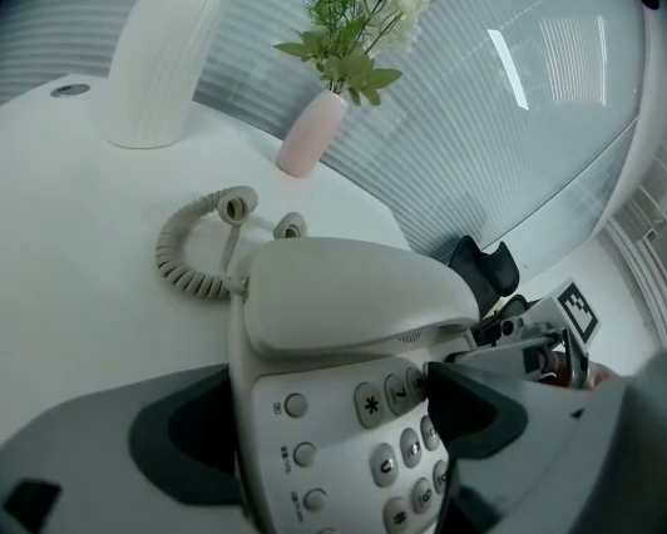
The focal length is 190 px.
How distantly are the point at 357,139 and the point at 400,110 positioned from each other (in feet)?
0.38

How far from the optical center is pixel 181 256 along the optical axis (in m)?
0.11

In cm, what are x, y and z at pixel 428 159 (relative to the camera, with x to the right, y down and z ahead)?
(25.7, -29.9, 45.1)

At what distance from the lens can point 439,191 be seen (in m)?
0.55

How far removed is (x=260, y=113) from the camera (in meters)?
0.30

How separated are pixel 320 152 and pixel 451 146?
1.367 feet

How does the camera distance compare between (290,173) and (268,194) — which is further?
(290,173)

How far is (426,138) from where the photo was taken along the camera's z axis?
1.306ft

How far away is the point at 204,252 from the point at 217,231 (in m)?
0.02

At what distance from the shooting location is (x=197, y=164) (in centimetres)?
16.4

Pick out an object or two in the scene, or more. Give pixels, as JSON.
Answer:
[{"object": "telephone", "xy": [354, 322]}]

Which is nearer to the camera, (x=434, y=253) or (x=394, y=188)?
(x=394, y=188)

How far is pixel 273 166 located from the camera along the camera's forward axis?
0.25m

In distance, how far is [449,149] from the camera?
427 millimetres

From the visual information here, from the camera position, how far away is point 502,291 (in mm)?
800

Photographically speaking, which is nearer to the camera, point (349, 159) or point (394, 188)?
point (349, 159)

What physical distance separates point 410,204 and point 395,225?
8.17 inches

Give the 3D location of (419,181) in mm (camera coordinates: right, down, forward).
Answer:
(253, -260, 510)
